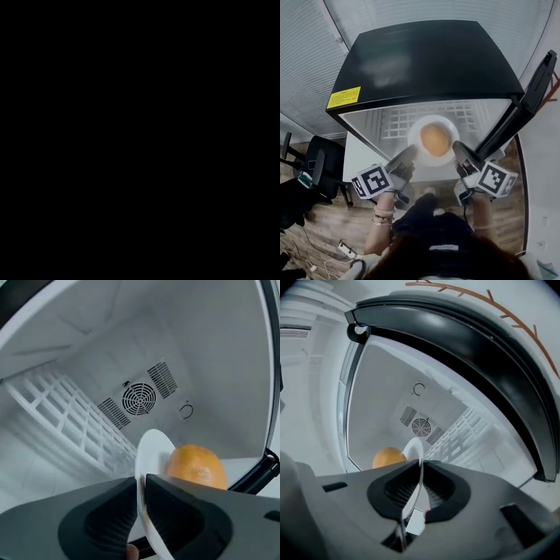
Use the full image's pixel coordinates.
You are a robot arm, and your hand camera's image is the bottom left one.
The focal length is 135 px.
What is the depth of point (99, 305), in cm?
10.3
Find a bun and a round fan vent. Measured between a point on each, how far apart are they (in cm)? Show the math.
Bun: pixel (194, 468), depth ≈ 12.6 cm
Round fan vent: pixel (137, 397), depth ≈ 30.1 cm
Gap across the image ≈ 10.8 cm
Depth gap = 30.1 − 12.6 = 17.5 cm
Straight-line distance = √(gap across the image² + depth gap²) = √(10.8² + 17.5²) = 20.6 cm
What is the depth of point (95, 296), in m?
0.081
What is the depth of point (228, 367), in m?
0.182
